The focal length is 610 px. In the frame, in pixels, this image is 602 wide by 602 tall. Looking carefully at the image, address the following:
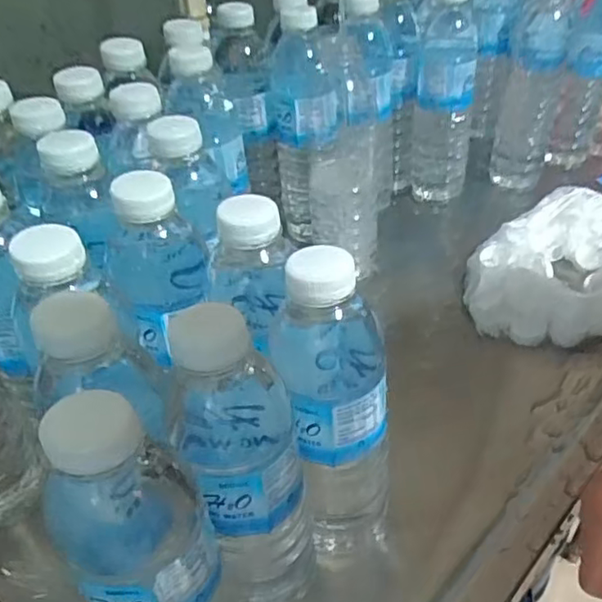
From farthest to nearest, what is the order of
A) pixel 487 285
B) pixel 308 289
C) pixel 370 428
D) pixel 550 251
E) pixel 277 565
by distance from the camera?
pixel 550 251, pixel 487 285, pixel 277 565, pixel 370 428, pixel 308 289

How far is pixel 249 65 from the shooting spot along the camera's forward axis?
0.64m

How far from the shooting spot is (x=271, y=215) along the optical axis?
0.32 m

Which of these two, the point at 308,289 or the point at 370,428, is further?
the point at 370,428

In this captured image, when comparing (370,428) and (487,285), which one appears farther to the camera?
(487,285)

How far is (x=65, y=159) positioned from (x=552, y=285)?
390mm

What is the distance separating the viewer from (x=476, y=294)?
1.826 feet

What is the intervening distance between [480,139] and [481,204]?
14.0cm

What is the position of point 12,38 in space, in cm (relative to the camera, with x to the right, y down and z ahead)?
(-35.7, -31.3, 89.2)

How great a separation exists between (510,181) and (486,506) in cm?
46.9

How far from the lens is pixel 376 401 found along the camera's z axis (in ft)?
0.99

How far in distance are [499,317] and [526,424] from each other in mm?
111

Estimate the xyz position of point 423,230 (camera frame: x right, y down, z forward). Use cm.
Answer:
(14.6, -7.4, 73.0)

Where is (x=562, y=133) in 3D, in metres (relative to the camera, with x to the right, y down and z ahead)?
(0.311, -0.187, 0.744)

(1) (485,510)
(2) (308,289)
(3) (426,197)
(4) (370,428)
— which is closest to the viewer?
(2) (308,289)

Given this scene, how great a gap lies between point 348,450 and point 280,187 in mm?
425

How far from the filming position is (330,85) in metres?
0.61

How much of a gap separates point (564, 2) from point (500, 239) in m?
0.25

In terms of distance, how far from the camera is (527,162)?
0.73 meters

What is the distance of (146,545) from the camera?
224mm

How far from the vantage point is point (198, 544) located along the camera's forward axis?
0.777 ft

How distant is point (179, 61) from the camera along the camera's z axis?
512 mm

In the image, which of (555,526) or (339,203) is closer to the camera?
(555,526)
